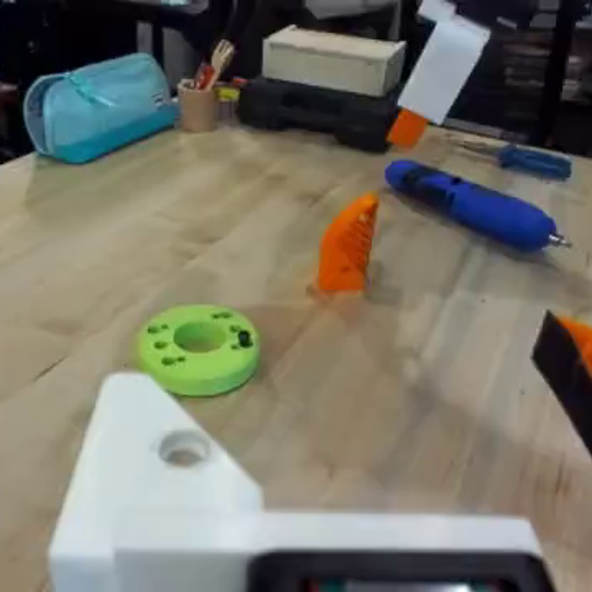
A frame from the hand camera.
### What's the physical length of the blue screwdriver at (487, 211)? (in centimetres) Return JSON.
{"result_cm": 21.7}

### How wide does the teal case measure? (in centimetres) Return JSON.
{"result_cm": 10.2}

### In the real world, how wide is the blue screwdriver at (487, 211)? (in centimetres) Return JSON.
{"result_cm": 4.2}

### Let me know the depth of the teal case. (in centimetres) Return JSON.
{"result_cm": 74.0}

